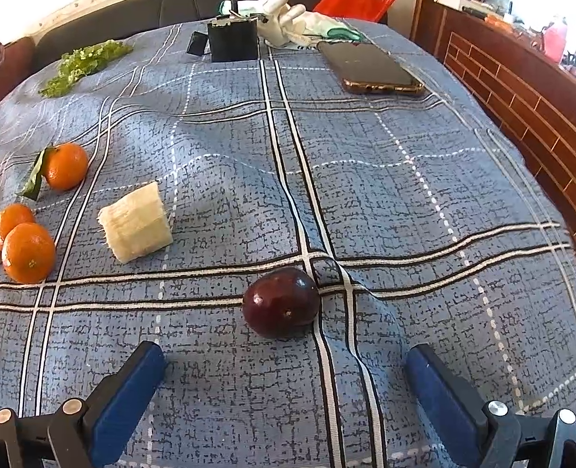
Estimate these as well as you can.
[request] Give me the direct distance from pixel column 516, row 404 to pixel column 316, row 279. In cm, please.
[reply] 10.6 centimeters
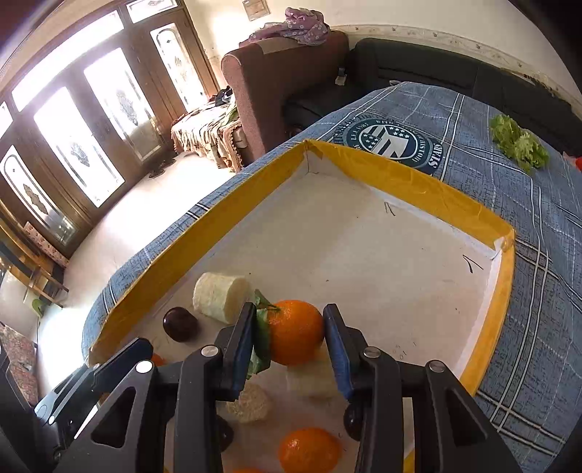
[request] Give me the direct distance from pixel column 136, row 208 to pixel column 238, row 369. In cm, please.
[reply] 244.6 centimeters
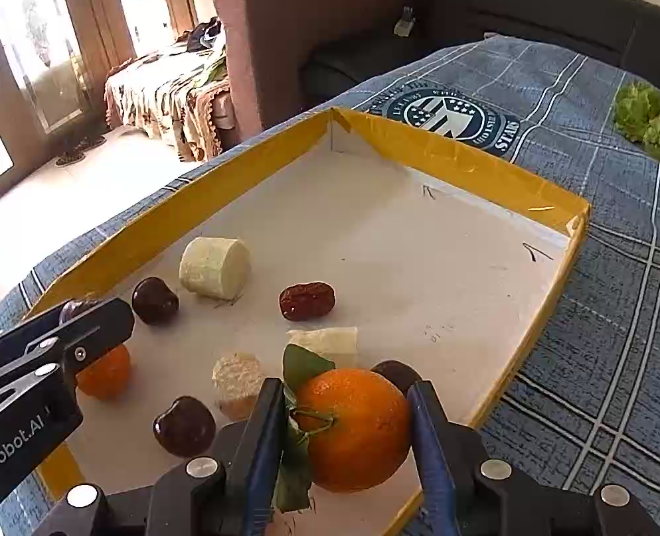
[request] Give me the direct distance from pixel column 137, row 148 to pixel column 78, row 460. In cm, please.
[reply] 236.9 centimeters
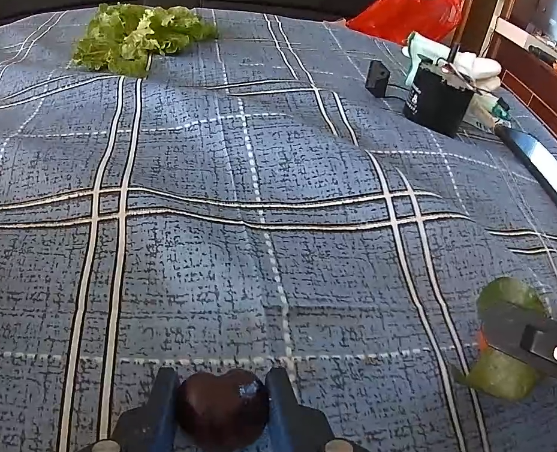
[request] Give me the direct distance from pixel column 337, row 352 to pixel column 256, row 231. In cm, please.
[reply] 6.9 centimeters
